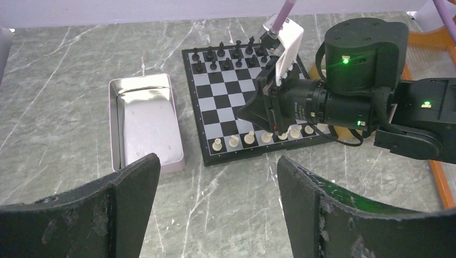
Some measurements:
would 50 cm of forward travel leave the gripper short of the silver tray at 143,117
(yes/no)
No.
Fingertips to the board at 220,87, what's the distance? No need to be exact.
37 cm.
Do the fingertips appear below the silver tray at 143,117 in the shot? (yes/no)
Yes.
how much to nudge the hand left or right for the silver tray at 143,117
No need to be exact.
Left: 17 cm.
